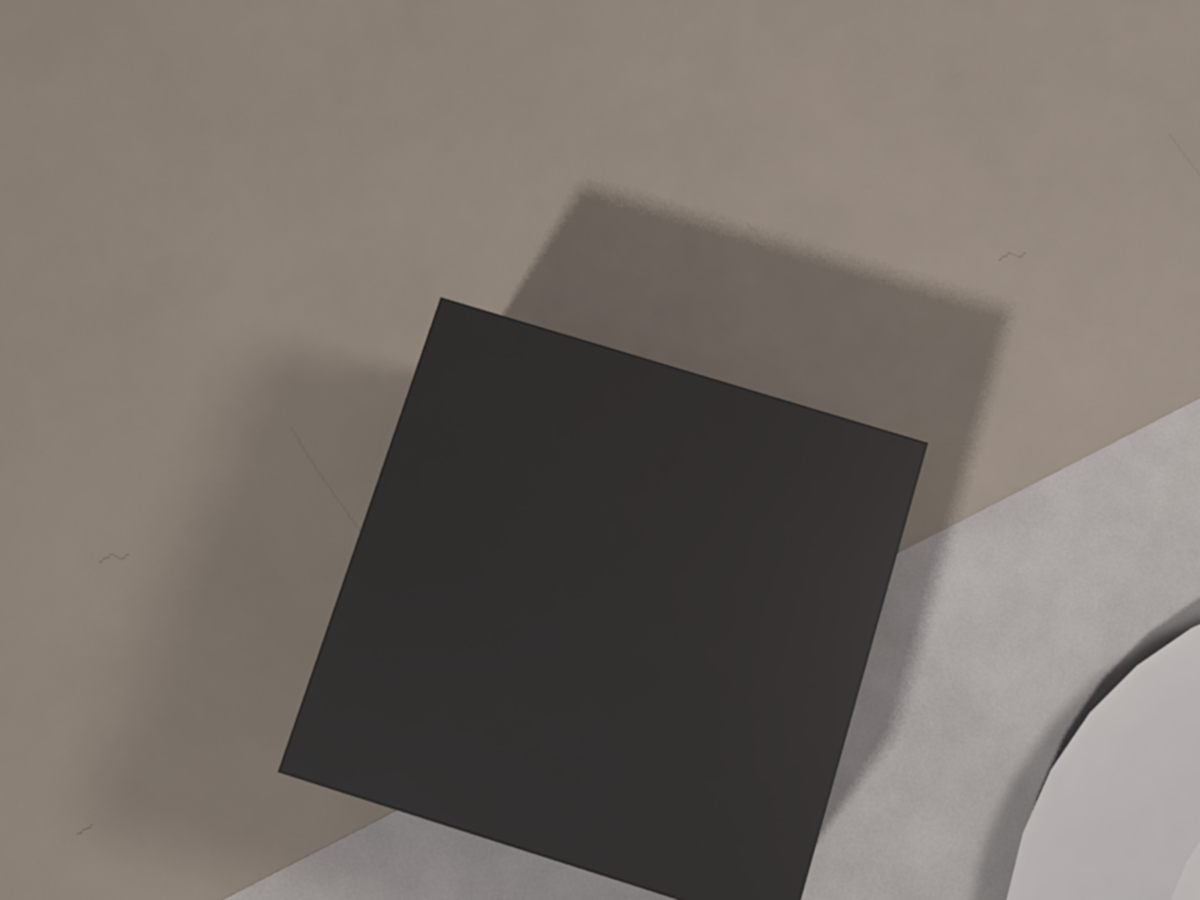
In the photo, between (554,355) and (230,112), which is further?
(230,112)

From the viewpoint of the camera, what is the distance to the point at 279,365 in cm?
56.9

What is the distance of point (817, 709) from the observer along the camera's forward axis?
460mm

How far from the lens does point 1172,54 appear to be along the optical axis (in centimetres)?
59.1

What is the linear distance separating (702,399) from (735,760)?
3.75 inches

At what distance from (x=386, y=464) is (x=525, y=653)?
0.205 ft

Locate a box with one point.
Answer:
(608, 612)

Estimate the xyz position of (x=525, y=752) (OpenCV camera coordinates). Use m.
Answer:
(-0.019, 0.078, 0.458)

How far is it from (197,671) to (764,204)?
0.764 feet

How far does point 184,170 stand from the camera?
1.913 feet

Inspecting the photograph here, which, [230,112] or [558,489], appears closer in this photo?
[558,489]

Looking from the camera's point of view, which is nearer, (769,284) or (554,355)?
(554,355)

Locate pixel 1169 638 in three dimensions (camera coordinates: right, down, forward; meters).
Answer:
(0.175, 0.058, 0.550)

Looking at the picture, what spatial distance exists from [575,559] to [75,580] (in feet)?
0.588

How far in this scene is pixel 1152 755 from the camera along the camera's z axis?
0.530 meters

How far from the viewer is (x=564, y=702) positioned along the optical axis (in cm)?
46.0

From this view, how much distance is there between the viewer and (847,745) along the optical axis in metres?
0.543

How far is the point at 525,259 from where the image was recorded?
0.577 m
